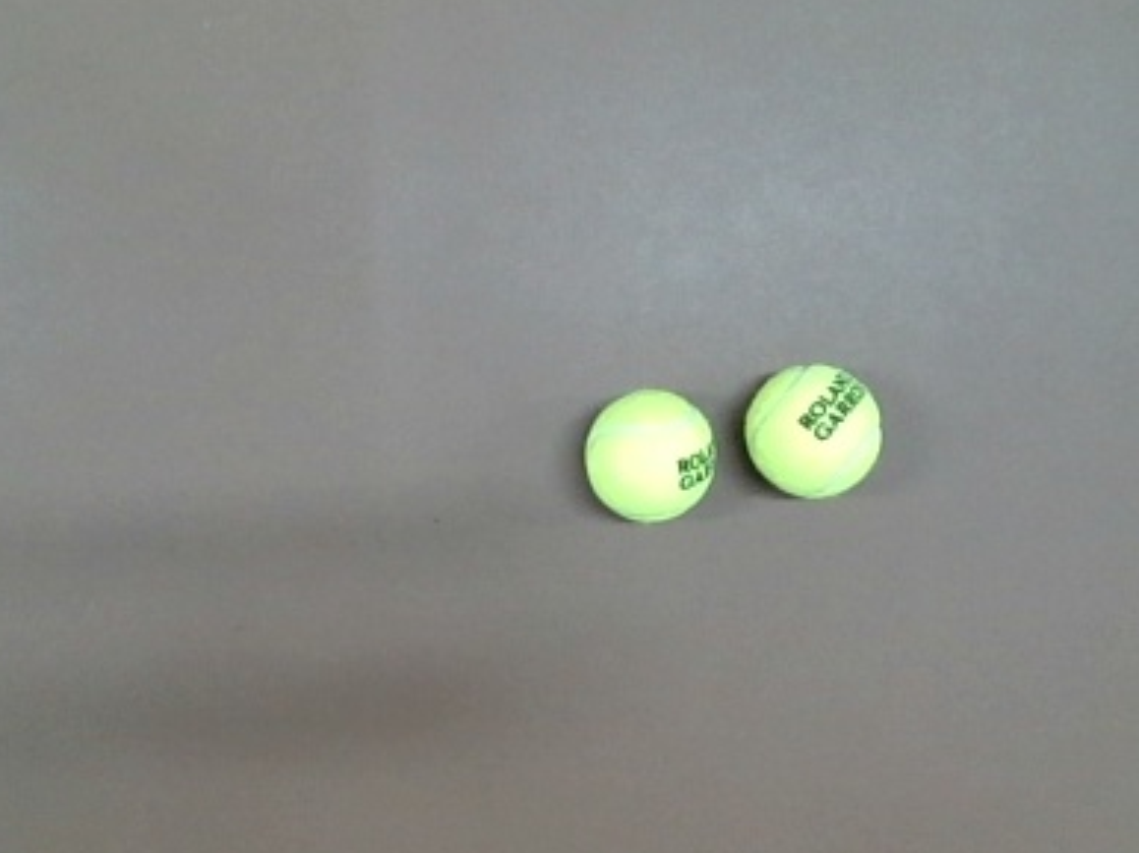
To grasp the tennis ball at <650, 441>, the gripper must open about 0.066 metres.
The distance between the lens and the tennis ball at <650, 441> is 0.571 metres.
